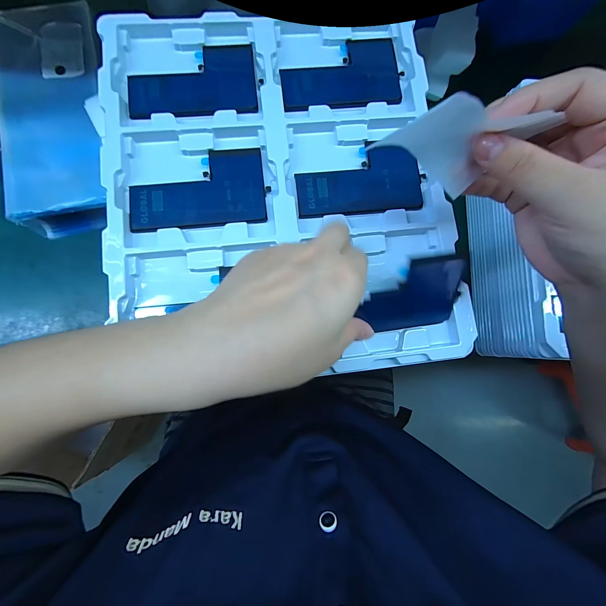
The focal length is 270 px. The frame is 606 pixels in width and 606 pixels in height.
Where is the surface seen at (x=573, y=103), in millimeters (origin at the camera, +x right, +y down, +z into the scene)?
(135, -99, 134)

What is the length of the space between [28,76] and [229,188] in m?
0.354

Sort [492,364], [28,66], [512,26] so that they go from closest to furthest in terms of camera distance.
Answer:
1. [28,66]
2. [512,26]
3. [492,364]

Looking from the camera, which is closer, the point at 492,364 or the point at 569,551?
the point at 569,551

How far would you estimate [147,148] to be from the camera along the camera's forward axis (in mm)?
226

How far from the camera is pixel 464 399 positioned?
1183 mm

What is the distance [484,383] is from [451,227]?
1195 millimetres

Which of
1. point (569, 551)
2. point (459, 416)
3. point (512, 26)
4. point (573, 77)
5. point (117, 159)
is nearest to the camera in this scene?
point (573, 77)

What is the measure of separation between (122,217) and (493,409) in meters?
1.358

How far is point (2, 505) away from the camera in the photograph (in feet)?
0.492

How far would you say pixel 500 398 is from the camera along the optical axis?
1.076 metres

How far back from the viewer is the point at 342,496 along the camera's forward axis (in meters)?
0.196

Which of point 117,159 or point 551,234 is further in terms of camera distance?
point 117,159

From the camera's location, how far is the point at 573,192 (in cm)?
13.2

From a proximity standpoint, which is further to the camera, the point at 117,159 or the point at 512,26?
the point at 512,26

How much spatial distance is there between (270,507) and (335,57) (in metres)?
0.377

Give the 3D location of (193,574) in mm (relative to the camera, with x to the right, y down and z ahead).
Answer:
(-59, 145, 144)

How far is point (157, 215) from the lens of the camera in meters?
0.215

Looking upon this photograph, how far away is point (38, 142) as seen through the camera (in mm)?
330

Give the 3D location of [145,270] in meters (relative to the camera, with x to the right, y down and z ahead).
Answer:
(-0.127, -0.027, 0.216)

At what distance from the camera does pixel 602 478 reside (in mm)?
242

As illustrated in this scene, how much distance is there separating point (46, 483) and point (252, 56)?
36.9cm

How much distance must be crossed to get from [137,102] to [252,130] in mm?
100
